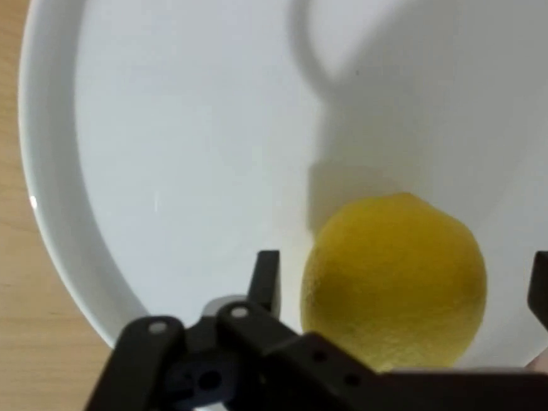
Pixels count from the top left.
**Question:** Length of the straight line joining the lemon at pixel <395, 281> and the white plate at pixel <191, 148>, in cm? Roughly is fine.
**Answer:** 9

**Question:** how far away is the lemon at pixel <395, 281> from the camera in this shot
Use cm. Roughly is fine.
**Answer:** 15

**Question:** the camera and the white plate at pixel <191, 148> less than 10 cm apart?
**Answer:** No.

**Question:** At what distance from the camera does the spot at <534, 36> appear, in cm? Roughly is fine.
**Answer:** 17

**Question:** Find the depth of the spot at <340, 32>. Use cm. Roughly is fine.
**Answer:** 17

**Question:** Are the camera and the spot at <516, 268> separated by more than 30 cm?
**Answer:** No.

